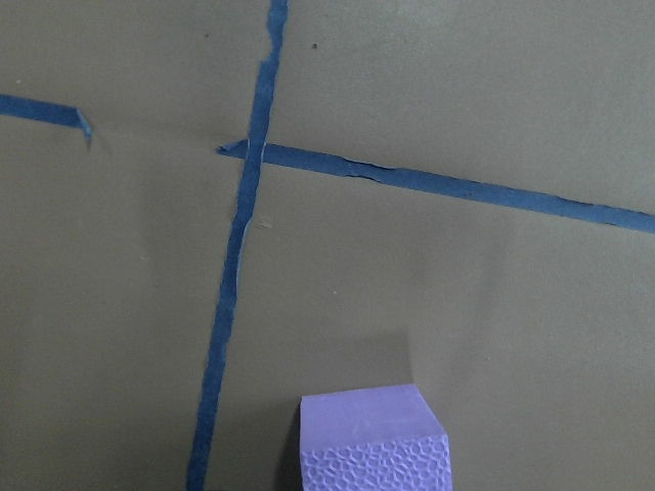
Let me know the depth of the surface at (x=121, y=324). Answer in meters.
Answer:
The surface at (x=121, y=324) sits about 0.243 meters away.
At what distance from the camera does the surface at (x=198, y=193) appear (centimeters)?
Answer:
Its depth is about 24.1 centimeters.
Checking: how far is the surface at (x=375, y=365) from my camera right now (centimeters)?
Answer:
Its depth is about 25.0 centimeters.
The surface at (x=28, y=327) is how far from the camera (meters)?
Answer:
It's 0.241 meters away.
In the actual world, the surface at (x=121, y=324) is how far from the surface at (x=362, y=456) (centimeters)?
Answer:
13.8 centimeters
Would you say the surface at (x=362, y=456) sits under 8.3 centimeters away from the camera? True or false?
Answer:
False.
